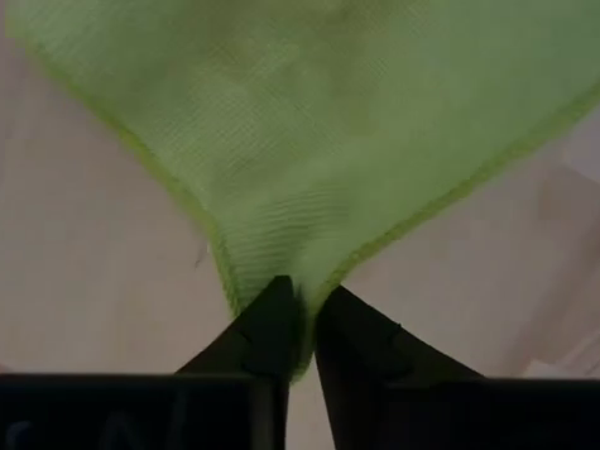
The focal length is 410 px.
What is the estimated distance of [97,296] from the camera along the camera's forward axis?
147 millimetres

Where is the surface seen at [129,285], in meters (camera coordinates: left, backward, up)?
(0.064, -0.148, -0.022)

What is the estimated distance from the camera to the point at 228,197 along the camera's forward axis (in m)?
0.130

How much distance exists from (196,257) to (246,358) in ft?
0.304

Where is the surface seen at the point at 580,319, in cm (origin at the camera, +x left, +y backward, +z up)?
(-13.1, -19.9, -4.4)

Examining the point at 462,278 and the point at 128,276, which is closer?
the point at 128,276

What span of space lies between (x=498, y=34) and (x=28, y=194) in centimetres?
16.5

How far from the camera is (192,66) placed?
12.1 centimetres

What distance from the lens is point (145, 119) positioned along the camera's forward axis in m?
0.123

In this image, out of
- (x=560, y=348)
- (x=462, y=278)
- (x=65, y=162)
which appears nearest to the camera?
(x=65, y=162)

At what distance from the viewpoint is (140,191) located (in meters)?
0.135

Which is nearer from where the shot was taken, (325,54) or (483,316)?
(325,54)

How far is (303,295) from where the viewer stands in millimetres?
99

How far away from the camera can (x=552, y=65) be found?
0.481ft

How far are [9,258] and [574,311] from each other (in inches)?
9.38

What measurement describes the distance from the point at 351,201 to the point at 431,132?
0.126 ft

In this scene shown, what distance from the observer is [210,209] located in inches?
5.15

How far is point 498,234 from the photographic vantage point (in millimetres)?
174

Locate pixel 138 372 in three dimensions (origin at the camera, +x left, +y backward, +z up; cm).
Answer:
(6.6, -16.0, -6.0)

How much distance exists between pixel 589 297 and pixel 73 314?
0.223 meters

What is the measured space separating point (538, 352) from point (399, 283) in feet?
0.279

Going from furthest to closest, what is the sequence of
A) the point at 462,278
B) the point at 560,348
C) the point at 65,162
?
the point at 560,348
the point at 462,278
the point at 65,162

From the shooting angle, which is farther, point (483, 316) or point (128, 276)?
point (483, 316)
